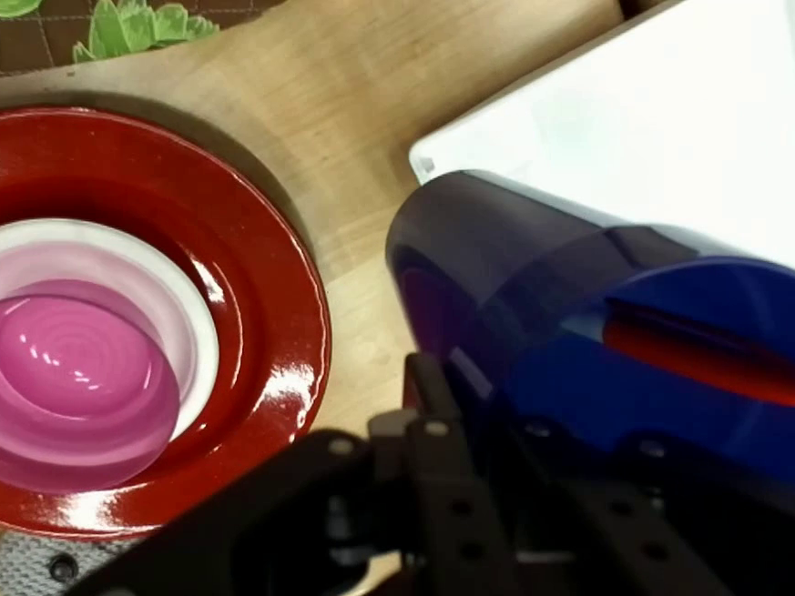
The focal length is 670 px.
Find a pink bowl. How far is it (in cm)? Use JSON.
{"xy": [55, 364], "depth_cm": 37.0}
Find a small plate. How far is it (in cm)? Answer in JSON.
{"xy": [206, 346], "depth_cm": 36.3}
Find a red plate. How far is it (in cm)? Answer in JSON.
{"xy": [273, 300], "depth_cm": 35.7}
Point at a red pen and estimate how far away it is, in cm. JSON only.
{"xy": [716, 364], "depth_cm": 17.0}
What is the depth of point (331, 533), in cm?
12.0
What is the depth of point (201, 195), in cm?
32.7
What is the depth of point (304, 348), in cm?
36.9
